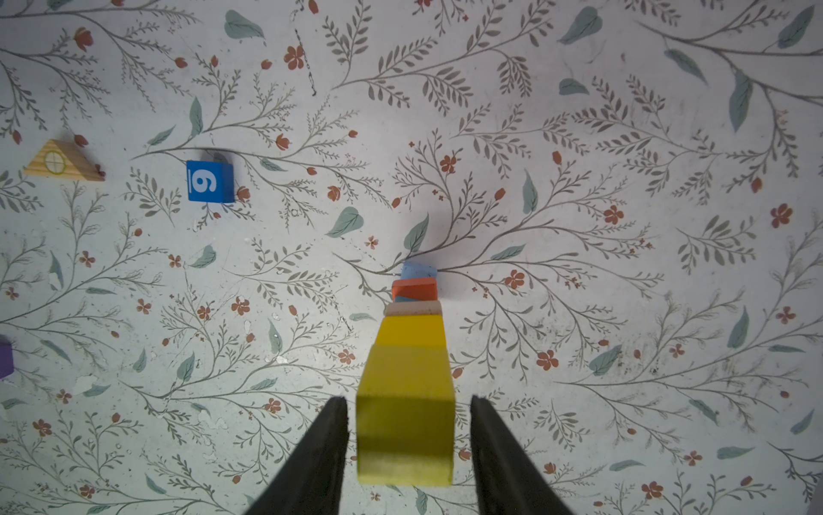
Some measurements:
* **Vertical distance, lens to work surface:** 24.1 centimetres
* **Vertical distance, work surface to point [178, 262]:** 0.0 centimetres
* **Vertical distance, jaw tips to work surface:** 15.7 centimetres
